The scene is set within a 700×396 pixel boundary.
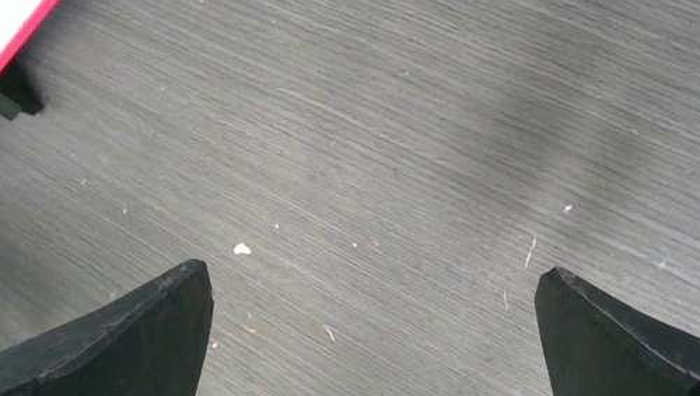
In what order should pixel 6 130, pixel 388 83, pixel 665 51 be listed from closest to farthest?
pixel 665 51 → pixel 388 83 → pixel 6 130

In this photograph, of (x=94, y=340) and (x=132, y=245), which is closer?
(x=94, y=340)

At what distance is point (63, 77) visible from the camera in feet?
1.205

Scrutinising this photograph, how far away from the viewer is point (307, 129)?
0.302m

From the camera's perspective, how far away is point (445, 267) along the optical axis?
0.282m

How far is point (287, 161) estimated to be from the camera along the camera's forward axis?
31.0cm

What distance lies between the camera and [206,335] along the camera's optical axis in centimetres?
15.0

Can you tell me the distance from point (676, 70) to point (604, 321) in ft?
0.544

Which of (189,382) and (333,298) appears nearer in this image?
(189,382)

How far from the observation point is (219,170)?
1.081 feet

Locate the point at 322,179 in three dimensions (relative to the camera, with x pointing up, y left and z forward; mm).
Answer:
(9, 13, 303)

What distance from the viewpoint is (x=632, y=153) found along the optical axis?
0.239 metres

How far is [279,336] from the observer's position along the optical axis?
0.331 metres

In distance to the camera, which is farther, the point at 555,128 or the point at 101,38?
the point at 101,38

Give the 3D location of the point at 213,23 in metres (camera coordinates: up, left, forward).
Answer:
(0.089, 0.069, 0.316)

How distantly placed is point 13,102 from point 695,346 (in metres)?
0.374

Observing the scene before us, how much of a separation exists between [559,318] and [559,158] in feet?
0.456

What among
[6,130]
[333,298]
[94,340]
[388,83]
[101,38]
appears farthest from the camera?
[6,130]

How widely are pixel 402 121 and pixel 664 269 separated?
129mm

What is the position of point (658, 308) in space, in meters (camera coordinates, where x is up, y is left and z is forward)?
(-0.046, -0.129, 0.244)

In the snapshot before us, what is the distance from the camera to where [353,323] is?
1.015ft

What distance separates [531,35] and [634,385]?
190mm

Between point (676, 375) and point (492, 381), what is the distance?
214 millimetres
